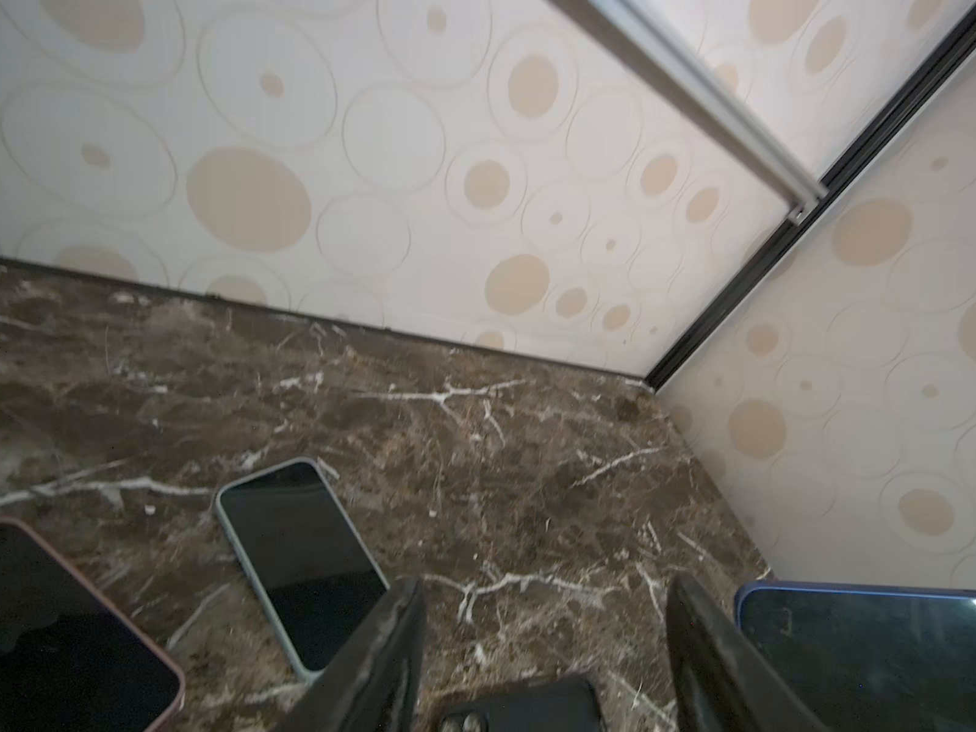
- the black case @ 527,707 distance along gripper axis: 11.8 centimeters
- wrist-cam end effector alignment to the pink-edged phone @ 57,634: left 26.4 centimeters / down 13.6 centimeters
- the black case lateral side vs the fingertips: left
- the blue-edged phone @ 939,658 distance from fingertips: 18.1 centimeters
